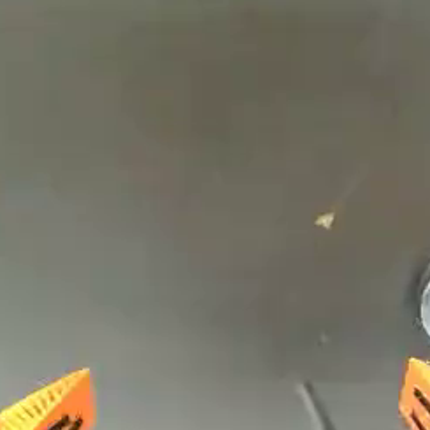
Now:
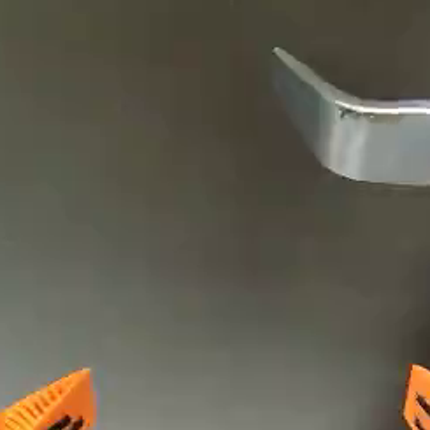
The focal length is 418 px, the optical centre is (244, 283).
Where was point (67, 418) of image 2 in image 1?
on the gripper
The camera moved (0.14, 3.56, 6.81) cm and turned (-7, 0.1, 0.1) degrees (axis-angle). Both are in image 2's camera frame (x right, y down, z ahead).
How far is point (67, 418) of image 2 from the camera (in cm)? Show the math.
Same point in image 1: it moves with the camera, so can't triangulate
Estimated depth ≈ 16.5 cm
